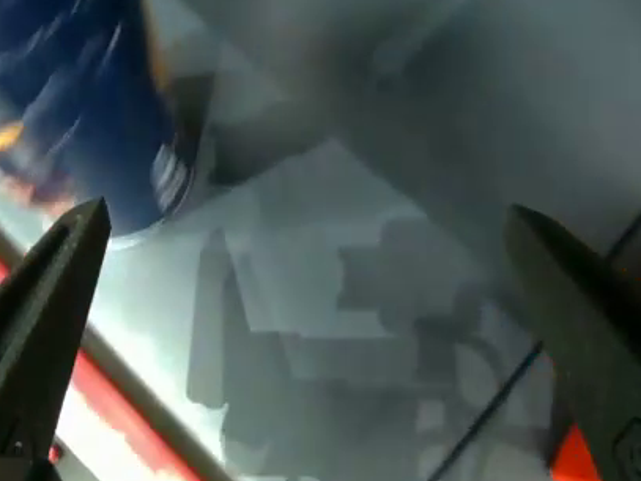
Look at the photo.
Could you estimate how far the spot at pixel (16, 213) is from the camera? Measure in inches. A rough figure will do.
8 in

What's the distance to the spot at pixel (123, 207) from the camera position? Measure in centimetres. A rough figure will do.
18 cm

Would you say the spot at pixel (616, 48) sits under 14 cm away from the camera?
no

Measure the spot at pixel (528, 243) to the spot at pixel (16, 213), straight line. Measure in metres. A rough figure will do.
0.20 m

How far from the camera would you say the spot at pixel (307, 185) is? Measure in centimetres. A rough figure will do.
22 cm

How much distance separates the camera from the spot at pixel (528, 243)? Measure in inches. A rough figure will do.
4 in

